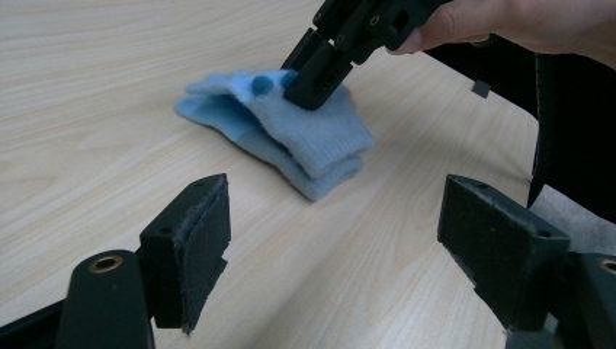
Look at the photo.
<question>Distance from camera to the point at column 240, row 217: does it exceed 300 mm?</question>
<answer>Nope</answer>
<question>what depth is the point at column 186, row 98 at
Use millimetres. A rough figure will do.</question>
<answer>Somewhere near 226 mm.</answer>
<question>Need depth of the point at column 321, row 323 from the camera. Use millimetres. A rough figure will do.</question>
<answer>The depth is 150 mm.</answer>
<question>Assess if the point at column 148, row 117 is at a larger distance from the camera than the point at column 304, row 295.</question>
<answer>Yep</answer>
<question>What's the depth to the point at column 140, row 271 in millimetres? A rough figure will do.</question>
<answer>63 mm, roughly.</answer>
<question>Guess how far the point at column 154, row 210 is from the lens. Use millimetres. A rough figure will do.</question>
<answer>Estimated at 165 mm.</answer>
